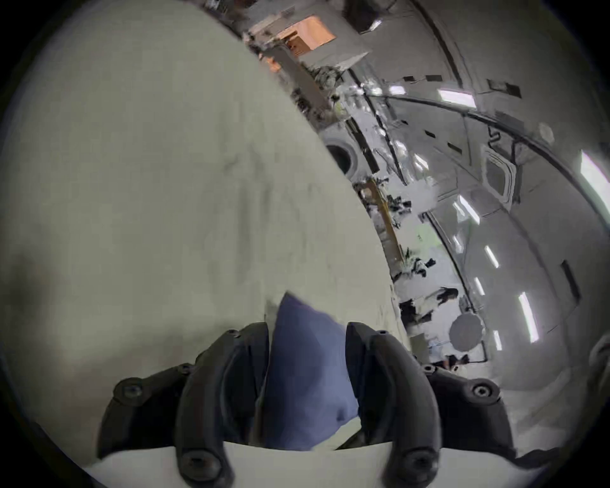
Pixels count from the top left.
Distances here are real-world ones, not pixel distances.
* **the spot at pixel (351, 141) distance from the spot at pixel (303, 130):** 940 mm
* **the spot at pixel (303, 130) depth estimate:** 585 mm
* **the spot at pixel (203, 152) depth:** 132 mm
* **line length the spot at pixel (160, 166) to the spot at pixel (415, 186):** 7877 mm
